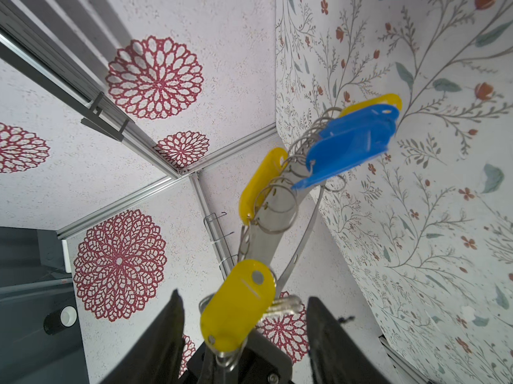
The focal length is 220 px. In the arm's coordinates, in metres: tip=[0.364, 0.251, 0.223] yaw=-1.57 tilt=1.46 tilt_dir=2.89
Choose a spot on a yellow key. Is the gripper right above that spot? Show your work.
Yellow key: pixel (236, 308)
Spot straight below the gripper: (243, 309)
Gap right in the picture ~ 0.000 m
Gap up in the picture ~ -0.003 m
Picture right, in the arm's axes = (cos(yaw), sin(yaw)) = (cos(-1.57), sin(-1.57)) = (0.001, -1.000)
Picture up, in the arm's axes = (-sin(yaw), cos(yaw)) = (1.000, 0.001)
Move = gap right * picture right + gap up * picture up = 0.000 * (0.001, -1.000) + (-0.003) * (1.000, 0.001) = (-0.003, 0.000) m
Goal = tip + move = (0.364, 0.251) + (-0.003, 0.000) = (0.361, 0.251) m
Distance to move = sqrt((-0.003)**2 + 0.000**2) = 0.003 m
Lined up (within 0.02 m)? 0.003 < 0.02, so yes
